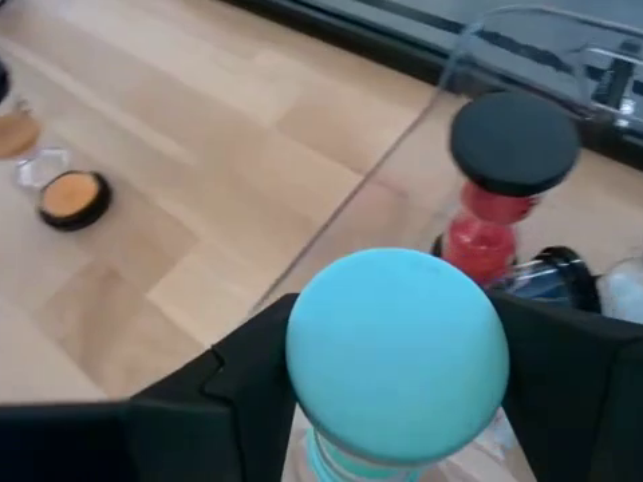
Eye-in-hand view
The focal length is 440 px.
**Which one is closer up, the little teal tube at (394, 351) or pixel (139, 268)? Return JSON.**
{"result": "little teal tube at (394, 351)"}

**Which would the camera see as farther away: pixel (604, 146) or pixel (382, 300)? Return JSON.**
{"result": "pixel (604, 146)"}

**between pixel (200, 323) and pixel (532, 367) which is further from camera
Return JSON.**
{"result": "pixel (200, 323)"}

**Pixel (82, 190) and the little teal tube at (394, 351): distance? Measure in centimetres. Round it. Return JSON.**
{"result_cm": 28}

**At what distance from the camera does pixel (82, 190) appear? Measure in centimetres. Round it. Return JSON.**
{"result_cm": 29}

**Work out how far pixel (28, 284) is from the camera's viewpoint. Measure in centimetres. Round it. Return JSON.**
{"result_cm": 27}

